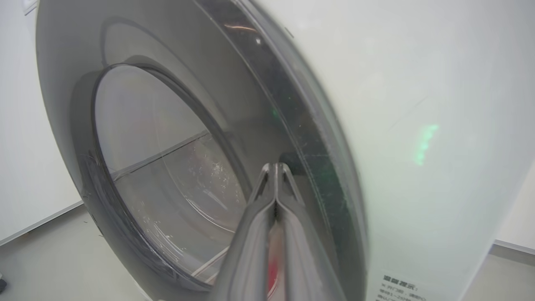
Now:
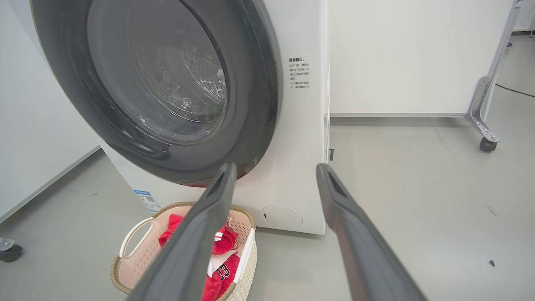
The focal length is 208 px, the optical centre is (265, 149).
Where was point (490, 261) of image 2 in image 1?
out of view
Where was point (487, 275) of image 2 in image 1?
out of view
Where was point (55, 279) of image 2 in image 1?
out of view
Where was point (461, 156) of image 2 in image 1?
out of view
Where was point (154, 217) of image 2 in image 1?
out of view
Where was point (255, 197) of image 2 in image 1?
out of view
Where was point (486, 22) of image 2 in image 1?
out of view
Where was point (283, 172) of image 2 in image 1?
out of view
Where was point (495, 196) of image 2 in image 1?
out of view
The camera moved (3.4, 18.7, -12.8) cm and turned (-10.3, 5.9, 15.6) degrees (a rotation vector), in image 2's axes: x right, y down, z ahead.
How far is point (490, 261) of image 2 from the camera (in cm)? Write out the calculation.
In image 1: out of view, so can't triangulate
Depth by eye ≈ 41.2 cm
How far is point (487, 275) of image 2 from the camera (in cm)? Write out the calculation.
In image 1: out of view, so can't triangulate
Depth by eye ≈ 39.4 cm
